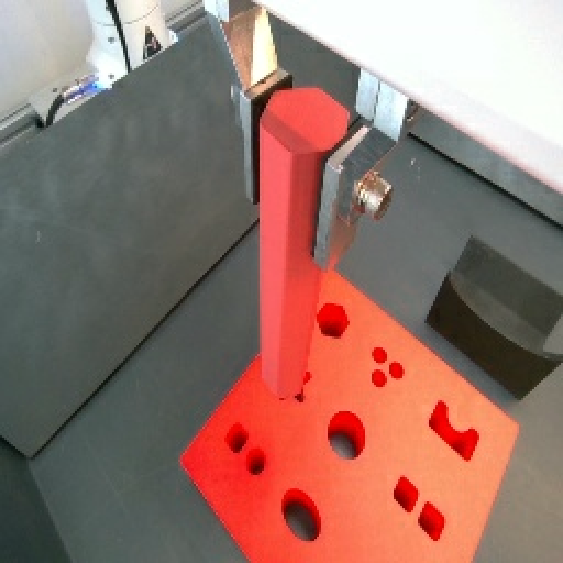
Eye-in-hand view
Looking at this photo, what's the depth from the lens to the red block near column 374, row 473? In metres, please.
0.307 metres
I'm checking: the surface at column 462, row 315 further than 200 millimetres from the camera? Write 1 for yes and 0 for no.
1
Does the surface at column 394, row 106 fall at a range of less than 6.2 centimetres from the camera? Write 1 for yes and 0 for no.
0
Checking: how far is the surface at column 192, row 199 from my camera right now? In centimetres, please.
45.5 centimetres
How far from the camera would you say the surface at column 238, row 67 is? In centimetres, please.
12.4 centimetres
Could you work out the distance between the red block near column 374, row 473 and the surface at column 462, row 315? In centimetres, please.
17.4 centimetres
